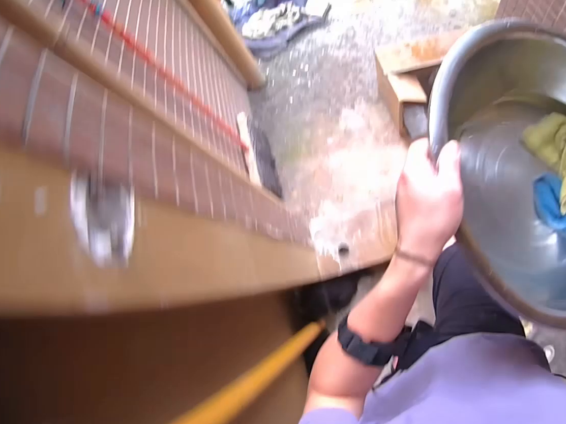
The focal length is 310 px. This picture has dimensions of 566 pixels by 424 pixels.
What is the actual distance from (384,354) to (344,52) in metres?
1.782

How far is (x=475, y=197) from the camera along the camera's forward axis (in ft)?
1.330

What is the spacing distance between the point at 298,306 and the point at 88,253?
126.9 centimetres

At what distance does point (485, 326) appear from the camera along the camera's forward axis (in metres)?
0.473

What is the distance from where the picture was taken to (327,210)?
4.967ft

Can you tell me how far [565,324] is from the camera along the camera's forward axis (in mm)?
224

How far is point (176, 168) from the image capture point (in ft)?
1.460

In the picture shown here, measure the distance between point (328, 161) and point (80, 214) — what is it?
4.611 feet

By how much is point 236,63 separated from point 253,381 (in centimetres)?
148.6

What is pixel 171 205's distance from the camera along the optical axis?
41.2cm

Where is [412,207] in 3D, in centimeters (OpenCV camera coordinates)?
(12.0, -0.3, 27.3)

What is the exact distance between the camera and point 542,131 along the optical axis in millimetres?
366

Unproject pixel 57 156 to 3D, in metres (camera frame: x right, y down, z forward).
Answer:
(-0.213, -0.048, 0.234)

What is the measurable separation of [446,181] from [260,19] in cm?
203.0

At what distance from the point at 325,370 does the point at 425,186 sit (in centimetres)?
23.8

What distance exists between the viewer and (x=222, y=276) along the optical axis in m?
0.499

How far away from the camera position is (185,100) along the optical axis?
36.63 inches

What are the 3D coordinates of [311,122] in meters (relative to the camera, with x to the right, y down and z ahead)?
(0.148, -0.479, 1.633)
